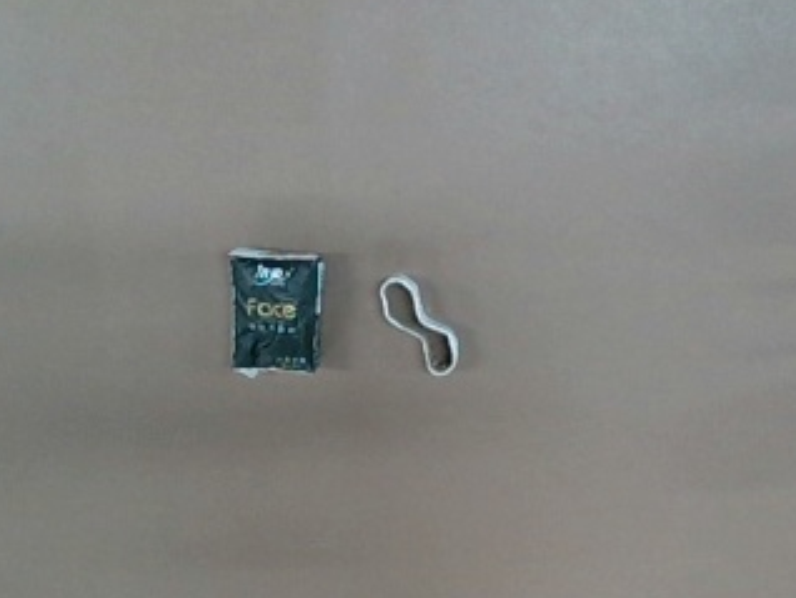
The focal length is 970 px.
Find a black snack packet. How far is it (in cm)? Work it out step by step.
Location: (274, 314)
Edge pixels: (276, 253), (276, 369)
Size in pixels = 369 - 253 = 116 px
True size ≈ 7.1 cm
Distance = focal length * true size / size in pixels = 970 * 7.1 / 116 = 59.4 cm
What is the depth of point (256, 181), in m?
0.597
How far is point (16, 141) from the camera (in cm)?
59.0
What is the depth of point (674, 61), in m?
0.570
